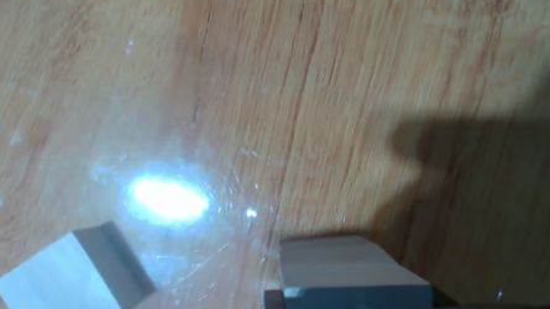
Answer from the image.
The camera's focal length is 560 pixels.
camera depth of pixel x=349, y=140: 13.4 inches
depth to pixel x=375, y=106: 13.4 inches
pixel x=344, y=192 range from camera: 13.3 inches
